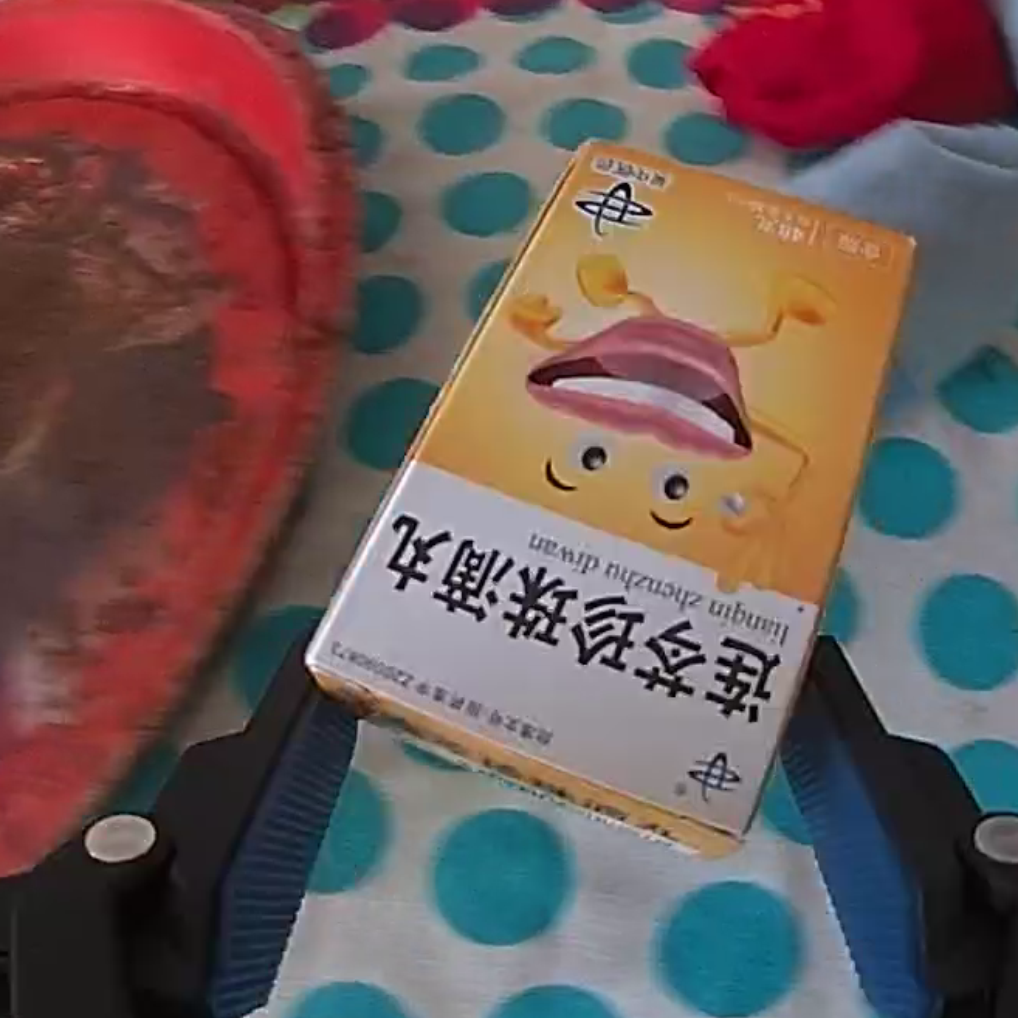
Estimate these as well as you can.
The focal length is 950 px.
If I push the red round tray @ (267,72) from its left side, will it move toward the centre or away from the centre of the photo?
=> toward the centre
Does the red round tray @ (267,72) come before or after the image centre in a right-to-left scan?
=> after
